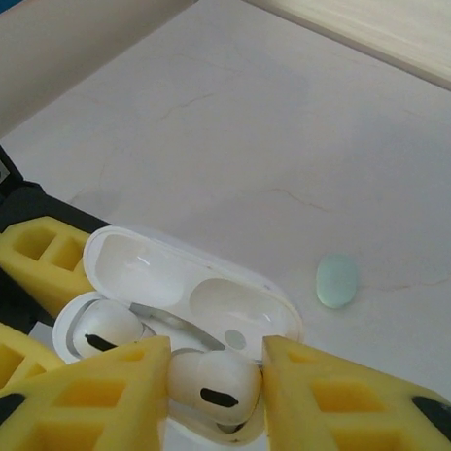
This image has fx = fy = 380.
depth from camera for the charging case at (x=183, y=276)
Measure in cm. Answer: Roughly 10 centimeters.
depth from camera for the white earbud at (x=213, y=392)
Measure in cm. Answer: Roughly 8 centimeters.
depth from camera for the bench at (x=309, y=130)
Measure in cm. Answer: Roughly 55 centimeters.
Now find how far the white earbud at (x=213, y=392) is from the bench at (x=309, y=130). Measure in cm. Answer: About 52 centimeters, straight-line.
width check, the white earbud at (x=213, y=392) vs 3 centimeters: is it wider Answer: Nope
